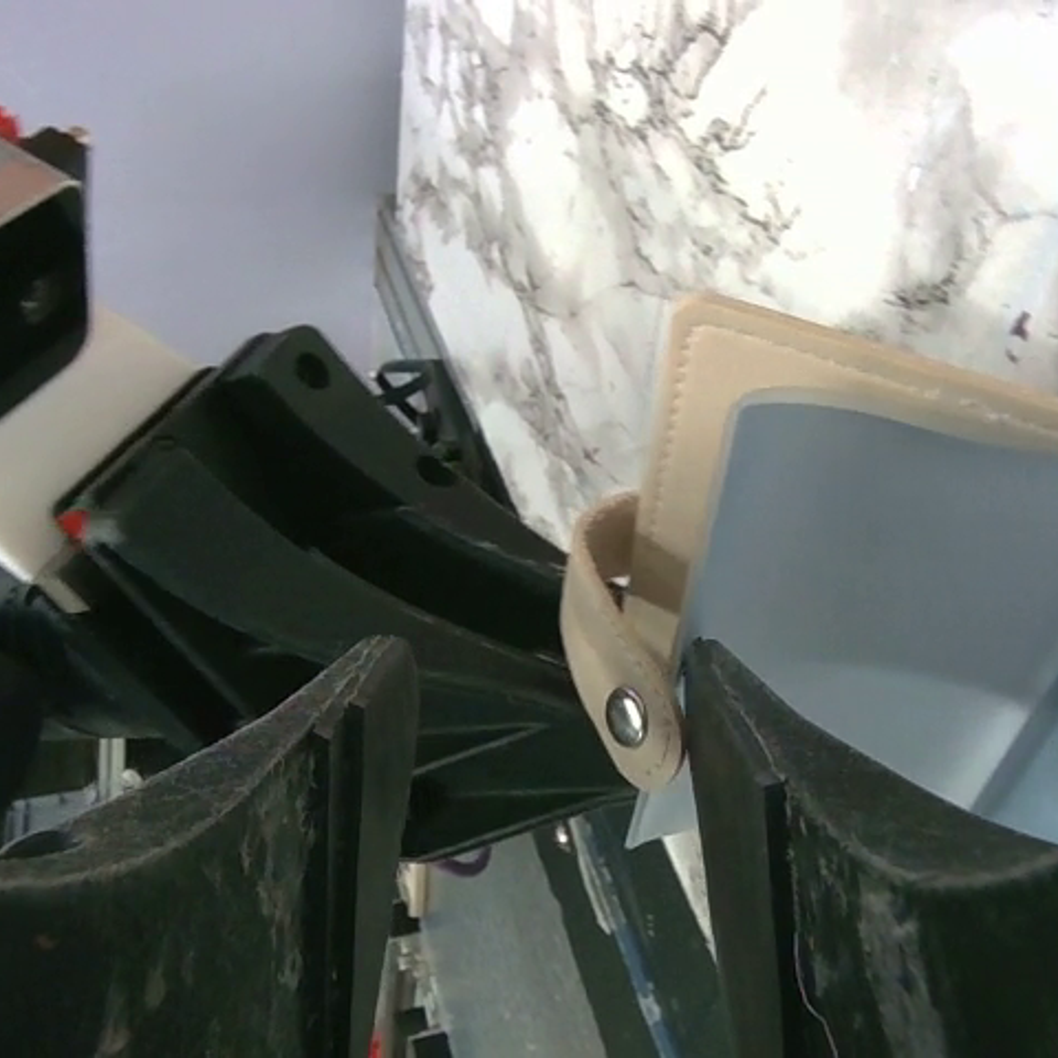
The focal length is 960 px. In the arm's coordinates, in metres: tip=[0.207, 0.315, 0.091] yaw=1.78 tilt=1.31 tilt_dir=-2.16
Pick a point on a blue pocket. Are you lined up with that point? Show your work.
Blue pocket: pixel (964, 574)
Going straight down, the gripper lands at: (609, 650)
Offset right in the image ≈ 0.025 m
Offset up in the image ≈ 0.012 m
Image right, in the arm's axes = (cos(yaw), sin(yaw)) = (cos(1.78), sin(1.78)) = (-0.208, 0.978)
Image up, in the arm's axes = (-sin(yaw), cos(yaw)) = (-0.978, -0.208)
Move = offset right · image right + offset up · image up = 0.025 · (-0.208, 0.978) + 0.012 · (-0.978, -0.208) = (-0.017, 0.022) m
New position = tip + move = (0.207, 0.315) + (-0.017, 0.022) = (0.190, 0.337) m
Length of the move = √((-0.017)² + 0.022²) = 0.028 m
Lined up (within 0.02 m)? 0.028 ≥ 0.02, so no
